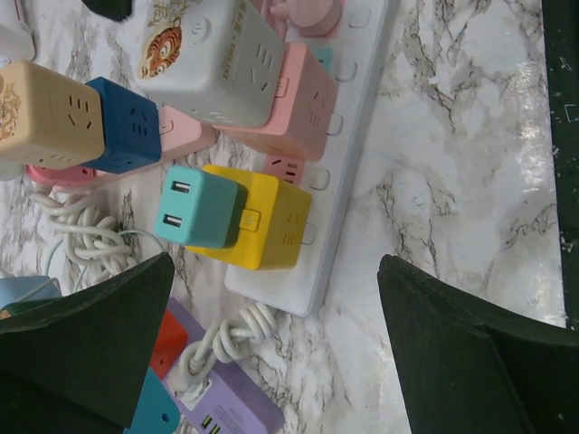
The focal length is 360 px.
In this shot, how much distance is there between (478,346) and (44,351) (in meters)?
0.09

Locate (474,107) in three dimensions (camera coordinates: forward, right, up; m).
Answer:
(0.258, 0.134, 0.084)

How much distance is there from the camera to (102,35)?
0.41 metres

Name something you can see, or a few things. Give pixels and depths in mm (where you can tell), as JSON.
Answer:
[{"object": "yellow cube", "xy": [269, 219], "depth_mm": 213}, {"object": "teal adapter", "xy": [193, 206], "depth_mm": 179}, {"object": "knotted white cable", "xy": [213, 339]}, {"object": "purple strip", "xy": [228, 409], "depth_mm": 276}]

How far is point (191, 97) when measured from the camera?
180mm

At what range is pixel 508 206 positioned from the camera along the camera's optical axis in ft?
0.80

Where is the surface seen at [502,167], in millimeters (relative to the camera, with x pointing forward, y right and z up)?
(248, 148, 38)

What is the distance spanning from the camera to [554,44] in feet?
0.80

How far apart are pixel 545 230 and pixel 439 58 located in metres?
0.15

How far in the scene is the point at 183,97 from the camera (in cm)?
18.2

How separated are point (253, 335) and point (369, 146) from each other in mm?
177

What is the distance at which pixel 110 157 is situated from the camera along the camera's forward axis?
0.30 metres

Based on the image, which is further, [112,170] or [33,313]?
[112,170]

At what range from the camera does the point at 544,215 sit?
0.24 metres

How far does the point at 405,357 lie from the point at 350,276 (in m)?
0.17

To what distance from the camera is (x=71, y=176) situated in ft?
1.10

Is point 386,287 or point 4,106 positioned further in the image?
point 4,106

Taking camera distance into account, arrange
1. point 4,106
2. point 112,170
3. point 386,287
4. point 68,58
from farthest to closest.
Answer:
point 68,58
point 112,170
point 4,106
point 386,287
